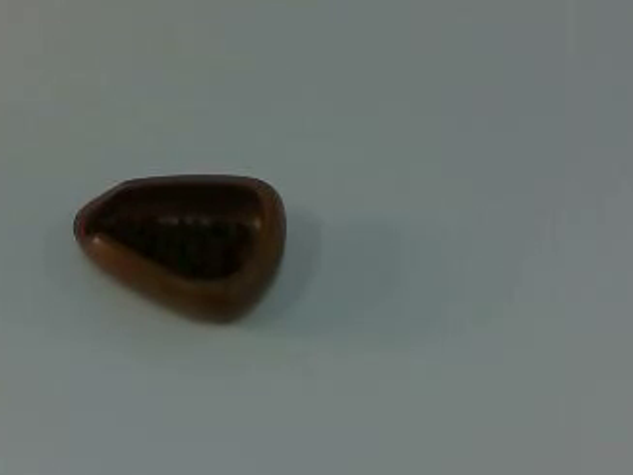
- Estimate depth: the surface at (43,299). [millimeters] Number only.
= 515
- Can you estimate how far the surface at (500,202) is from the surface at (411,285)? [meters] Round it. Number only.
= 0.07
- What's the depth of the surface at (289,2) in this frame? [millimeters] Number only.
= 674
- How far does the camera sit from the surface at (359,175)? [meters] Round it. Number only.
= 0.57
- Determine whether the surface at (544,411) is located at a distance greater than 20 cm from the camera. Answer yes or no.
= yes
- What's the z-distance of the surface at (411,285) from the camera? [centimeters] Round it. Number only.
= 52
